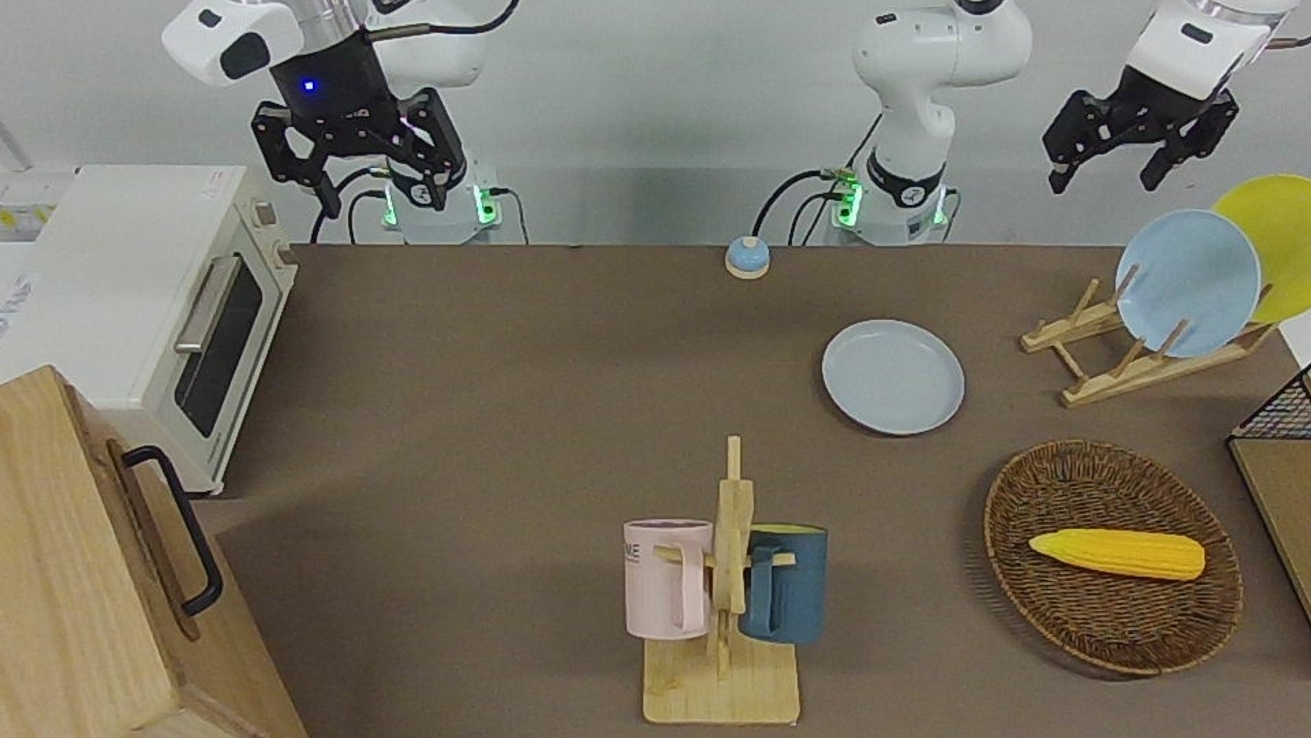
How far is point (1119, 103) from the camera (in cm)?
70.5
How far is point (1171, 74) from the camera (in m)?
0.61
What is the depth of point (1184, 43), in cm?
60.2
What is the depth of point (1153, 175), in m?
0.79
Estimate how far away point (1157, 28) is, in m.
0.61
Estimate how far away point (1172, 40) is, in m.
0.60
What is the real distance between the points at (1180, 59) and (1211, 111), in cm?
16.1
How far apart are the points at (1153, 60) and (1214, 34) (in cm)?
4.3
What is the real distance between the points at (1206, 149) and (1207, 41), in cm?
18.6
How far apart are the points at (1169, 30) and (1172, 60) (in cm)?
2.4
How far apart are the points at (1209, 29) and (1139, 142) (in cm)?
14.5
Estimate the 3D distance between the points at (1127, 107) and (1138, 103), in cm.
1.5
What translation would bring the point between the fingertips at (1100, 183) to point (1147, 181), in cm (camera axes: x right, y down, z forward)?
4.5, -0.2, -0.2
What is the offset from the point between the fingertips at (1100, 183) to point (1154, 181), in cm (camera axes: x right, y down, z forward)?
4.5, 0.1, -1.2
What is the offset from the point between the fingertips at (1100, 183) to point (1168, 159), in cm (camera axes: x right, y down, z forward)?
4.7, -1.5, -3.1
